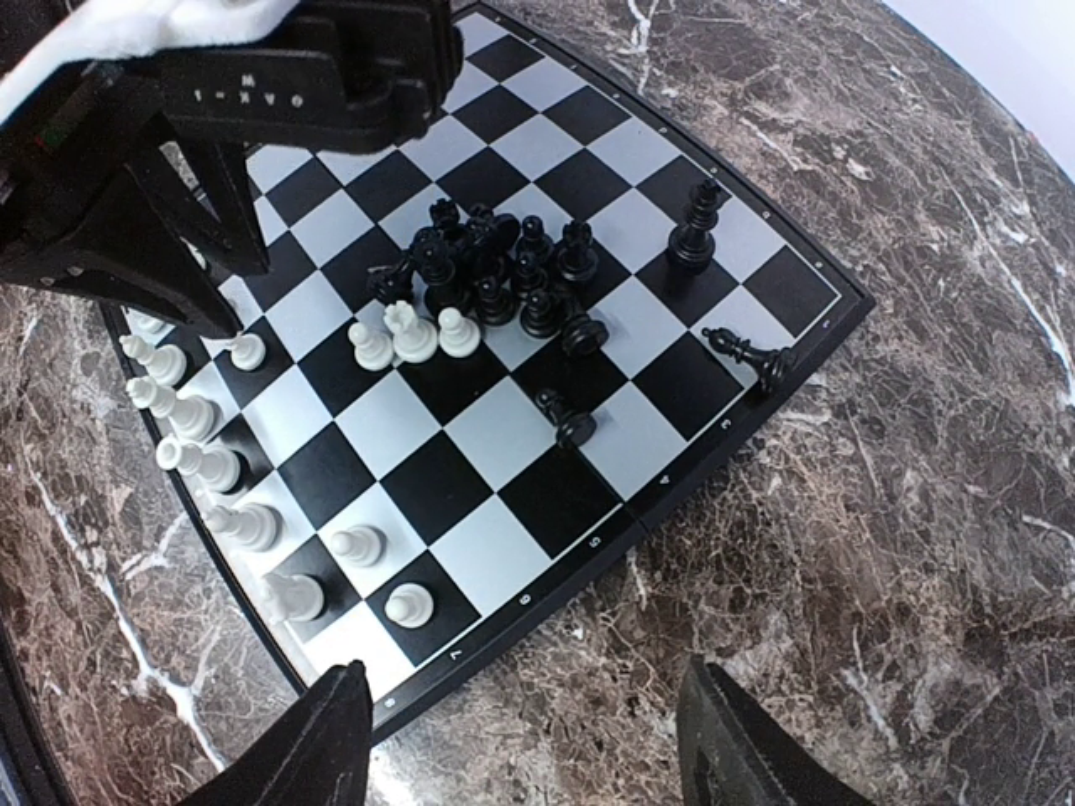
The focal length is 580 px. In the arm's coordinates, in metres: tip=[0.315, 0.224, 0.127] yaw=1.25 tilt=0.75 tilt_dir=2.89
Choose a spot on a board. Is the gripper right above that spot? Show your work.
Board: at (439, 454)
Going straight down, the gripper lands at: (544, 636)
Offset right in the image ≈ -0.037 m
Offset up in the image ≈ 0.068 m
Image right, in the arm's axes = (cos(yaw), sin(yaw)) = (cos(1.25), sin(1.25)) = (0.315, 0.949)
Image up, in the arm's axes = (-sin(yaw), cos(yaw)) = (-0.949, 0.315)
Move = offset right × image right + offset up × image up = -0.037 × (0.315, 0.949) + 0.068 × (-0.949, 0.315) = (-0.076, -0.014) m
Target = tip + move = (0.315, 0.224) + (-0.076, -0.014) = (0.239, 0.210) m
Distance to move = √((-0.076)² + (-0.014)²) = 0.077 m
Lined up (within 0.02 m)? 0.077 ≥ 0.02, so no
